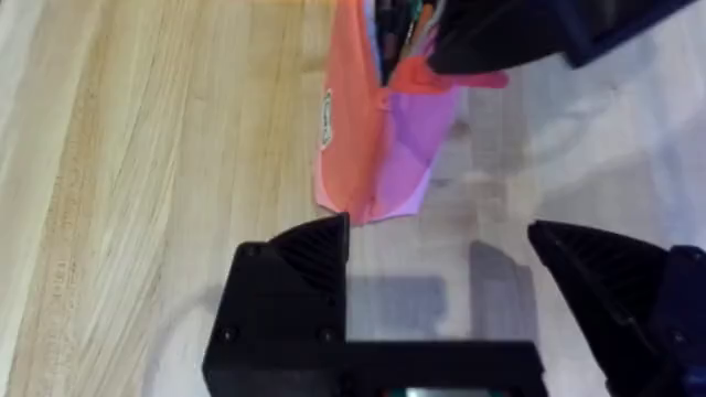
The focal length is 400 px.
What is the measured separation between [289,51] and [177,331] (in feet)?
0.774

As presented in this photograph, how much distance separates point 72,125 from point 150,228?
11.4 cm

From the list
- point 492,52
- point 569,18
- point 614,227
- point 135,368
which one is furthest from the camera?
point 614,227

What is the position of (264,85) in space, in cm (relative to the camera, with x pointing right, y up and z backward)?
(-7.1, 9.7, -33.1)

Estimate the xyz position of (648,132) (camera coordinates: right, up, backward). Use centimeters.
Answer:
(23.5, 5.5, -31.6)

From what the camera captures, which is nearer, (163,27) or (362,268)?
(362,268)

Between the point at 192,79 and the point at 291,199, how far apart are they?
0.135 meters

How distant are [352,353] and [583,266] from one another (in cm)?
10.9

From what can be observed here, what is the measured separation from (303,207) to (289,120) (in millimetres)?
74

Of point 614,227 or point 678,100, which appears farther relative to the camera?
point 678,100

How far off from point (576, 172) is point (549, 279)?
0.285 ft

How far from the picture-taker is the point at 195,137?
318mm

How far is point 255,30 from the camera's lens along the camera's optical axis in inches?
13.67

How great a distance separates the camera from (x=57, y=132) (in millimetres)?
320

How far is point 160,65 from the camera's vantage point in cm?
33.8

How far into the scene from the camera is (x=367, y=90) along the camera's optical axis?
221 mm

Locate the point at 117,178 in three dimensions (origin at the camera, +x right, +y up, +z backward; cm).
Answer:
(-17.8, 1.9, -30.8)

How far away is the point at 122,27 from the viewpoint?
1.148 feet

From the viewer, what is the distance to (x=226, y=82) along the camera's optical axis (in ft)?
1.090

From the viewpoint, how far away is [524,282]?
0.928ft

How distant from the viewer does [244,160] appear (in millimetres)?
312

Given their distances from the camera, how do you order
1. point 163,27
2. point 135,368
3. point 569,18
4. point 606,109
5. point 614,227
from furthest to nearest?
point 163,27
point 606,109
point 614,227
point 135,368
point 569,18

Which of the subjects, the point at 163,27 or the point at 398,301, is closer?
the point at 398,301
